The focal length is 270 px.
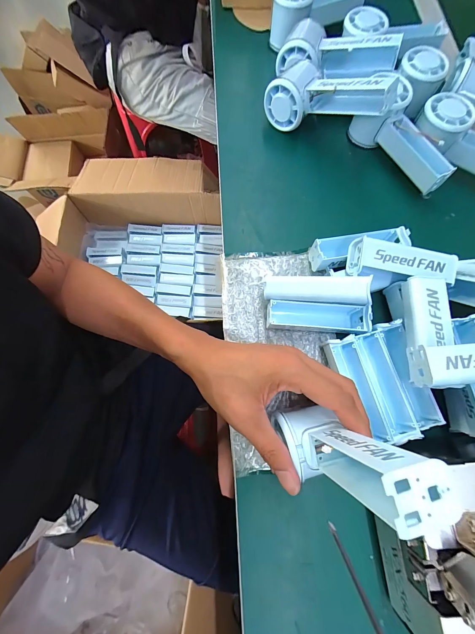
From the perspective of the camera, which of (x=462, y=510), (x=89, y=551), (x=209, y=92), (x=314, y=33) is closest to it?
(x=462, y=510)

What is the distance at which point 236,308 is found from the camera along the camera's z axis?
0.296 metres

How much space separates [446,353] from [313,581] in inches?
8.82

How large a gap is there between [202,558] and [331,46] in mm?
777

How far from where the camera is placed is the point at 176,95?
0.667 m

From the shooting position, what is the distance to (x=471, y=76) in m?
0.329

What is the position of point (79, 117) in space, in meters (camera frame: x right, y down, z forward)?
(-0.599, -0.758, 1.012)

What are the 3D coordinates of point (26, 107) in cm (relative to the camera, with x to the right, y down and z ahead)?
(-91.5, -91.0, 115.5)

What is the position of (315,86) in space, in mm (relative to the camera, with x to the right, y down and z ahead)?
(95, -280, 324)

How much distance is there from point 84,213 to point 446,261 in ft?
2.909

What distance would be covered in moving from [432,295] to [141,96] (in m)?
0.811

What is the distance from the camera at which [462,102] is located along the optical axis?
0.308 m

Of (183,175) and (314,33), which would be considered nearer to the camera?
(314,33)

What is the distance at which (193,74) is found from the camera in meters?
0.670

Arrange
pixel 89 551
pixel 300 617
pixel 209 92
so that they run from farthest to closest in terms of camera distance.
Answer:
pixel 89 551 > pixel 209 92 > pixel 300 617

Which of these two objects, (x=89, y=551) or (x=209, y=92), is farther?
(x=89, y=551)

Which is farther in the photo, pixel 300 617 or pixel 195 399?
pixel 195 399

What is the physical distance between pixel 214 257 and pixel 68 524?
0.655 meters

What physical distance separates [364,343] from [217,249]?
615 mm

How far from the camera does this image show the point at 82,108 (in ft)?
3.320

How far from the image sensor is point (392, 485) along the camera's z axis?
0.116 meters

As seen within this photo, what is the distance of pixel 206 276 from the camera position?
0.785m

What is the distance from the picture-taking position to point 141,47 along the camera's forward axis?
63.3cm
